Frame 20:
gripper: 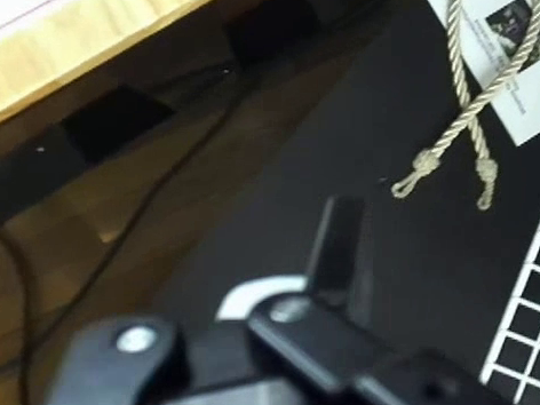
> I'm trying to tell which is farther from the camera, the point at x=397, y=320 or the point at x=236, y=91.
The point at x=236, y=91.
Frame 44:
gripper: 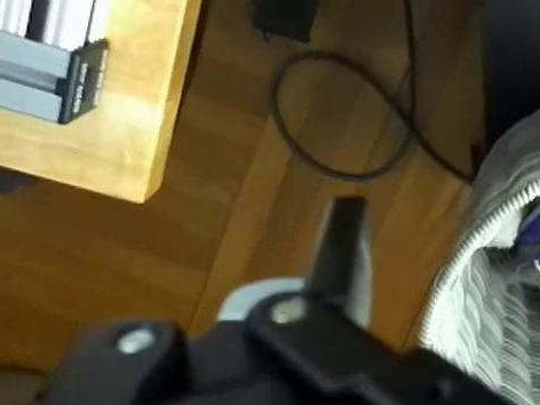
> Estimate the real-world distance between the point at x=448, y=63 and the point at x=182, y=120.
15.7 inches.
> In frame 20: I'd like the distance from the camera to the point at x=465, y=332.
31.5 inches.
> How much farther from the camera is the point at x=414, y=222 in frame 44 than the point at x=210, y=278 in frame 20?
17.2 inches.
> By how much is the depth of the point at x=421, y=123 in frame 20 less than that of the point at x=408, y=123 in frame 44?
15.8 inches.
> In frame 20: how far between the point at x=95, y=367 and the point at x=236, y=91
46.0 inches.
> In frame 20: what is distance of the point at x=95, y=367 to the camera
4.3 inches.
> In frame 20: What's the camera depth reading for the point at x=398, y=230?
31.4 inches.
